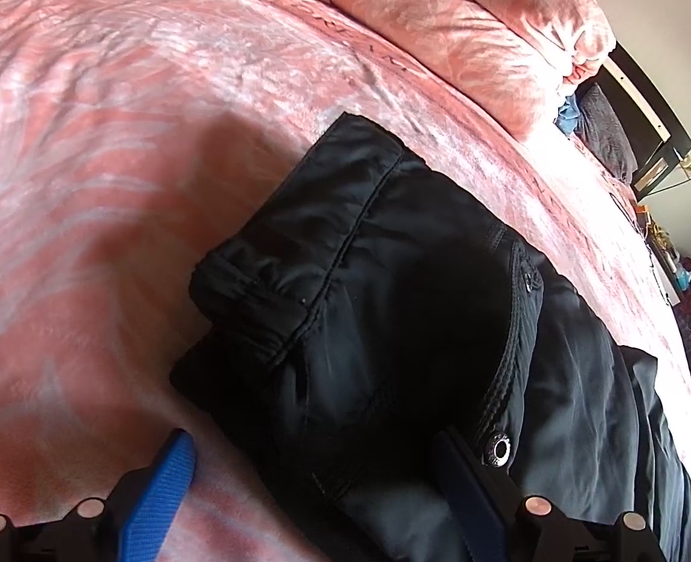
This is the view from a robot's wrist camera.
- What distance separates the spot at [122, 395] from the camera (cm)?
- Approx. 9.9 centimetres.
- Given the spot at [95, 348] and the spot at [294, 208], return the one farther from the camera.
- The spot at [294, 208].
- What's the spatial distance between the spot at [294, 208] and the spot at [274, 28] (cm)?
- Approx. 34.5 centimetres.
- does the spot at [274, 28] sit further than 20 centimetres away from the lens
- Yes.
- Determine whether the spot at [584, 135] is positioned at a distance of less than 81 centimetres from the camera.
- No.
